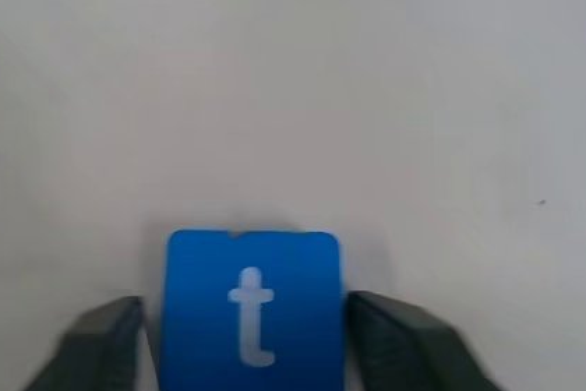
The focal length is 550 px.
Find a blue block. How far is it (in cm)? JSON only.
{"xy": [253, 340], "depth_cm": 9.8}
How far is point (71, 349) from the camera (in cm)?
7.5
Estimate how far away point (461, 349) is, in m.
0.074
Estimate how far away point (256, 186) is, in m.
0.111
